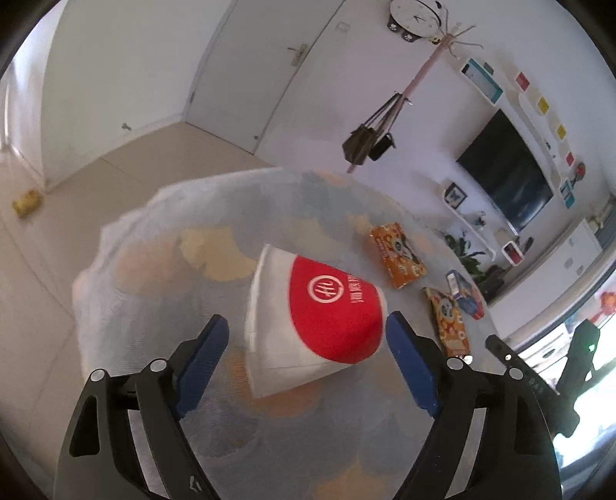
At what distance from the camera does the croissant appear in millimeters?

I don't see any croissant in this image.

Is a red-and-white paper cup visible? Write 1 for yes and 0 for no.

1

